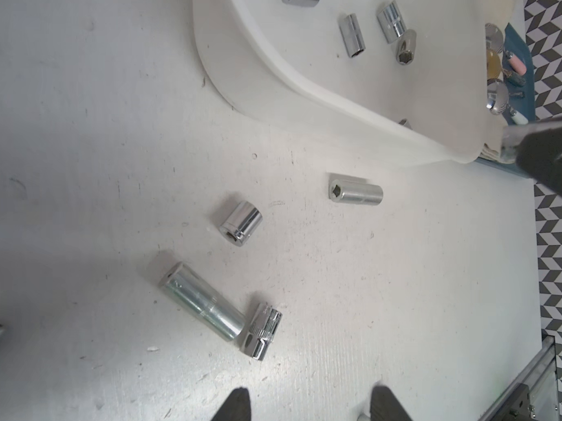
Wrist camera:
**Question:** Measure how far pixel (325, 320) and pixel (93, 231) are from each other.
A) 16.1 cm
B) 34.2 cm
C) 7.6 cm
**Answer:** A)

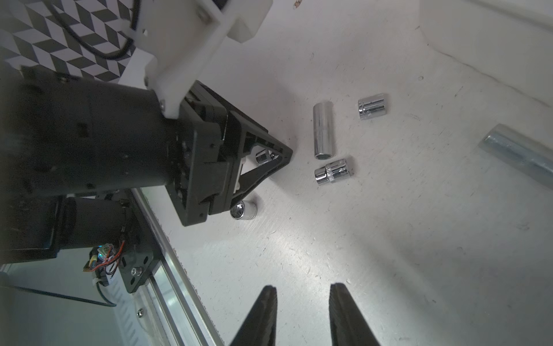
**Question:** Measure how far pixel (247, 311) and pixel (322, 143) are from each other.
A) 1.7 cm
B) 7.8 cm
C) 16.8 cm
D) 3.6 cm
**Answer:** C)

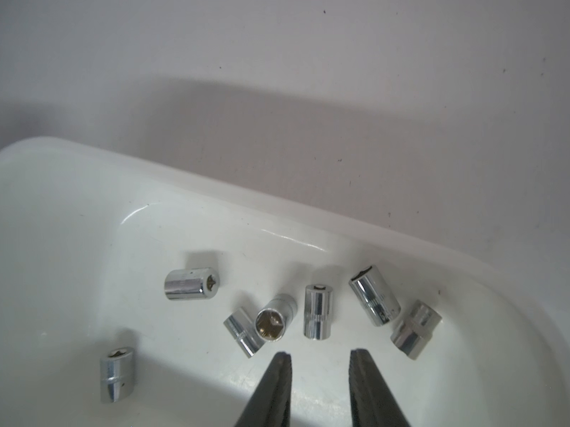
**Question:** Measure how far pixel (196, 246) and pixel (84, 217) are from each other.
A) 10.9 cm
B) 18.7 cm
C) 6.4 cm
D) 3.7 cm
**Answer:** C)

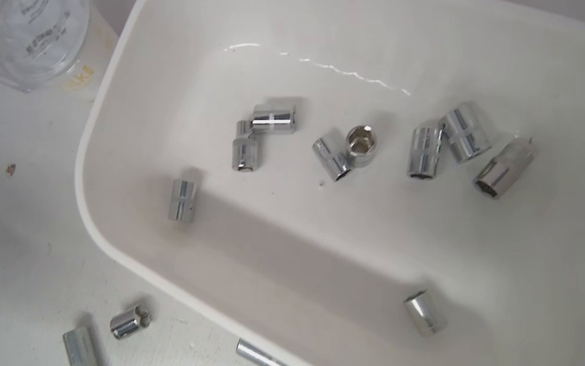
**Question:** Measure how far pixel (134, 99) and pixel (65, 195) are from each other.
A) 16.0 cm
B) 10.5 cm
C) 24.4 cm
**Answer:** B)

